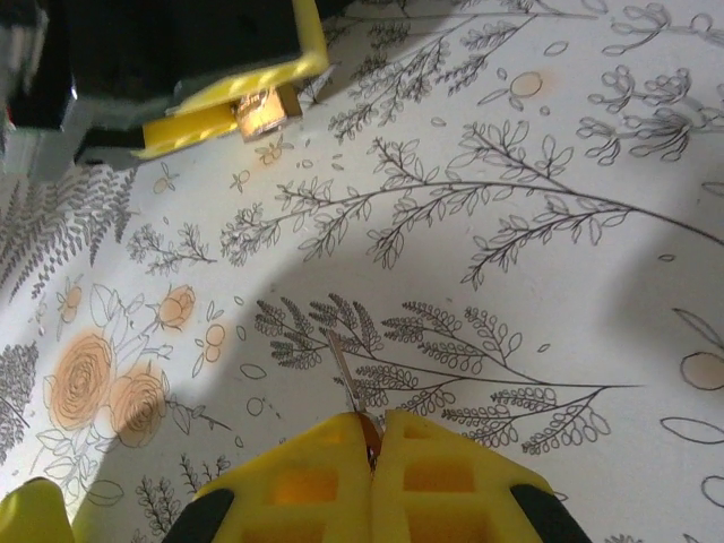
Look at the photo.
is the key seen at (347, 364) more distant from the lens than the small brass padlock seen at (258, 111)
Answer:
Nope
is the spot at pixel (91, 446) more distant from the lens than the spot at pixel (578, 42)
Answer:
Yep
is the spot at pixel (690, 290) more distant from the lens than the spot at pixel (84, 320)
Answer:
Nope
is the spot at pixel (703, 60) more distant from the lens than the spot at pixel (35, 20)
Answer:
Yep
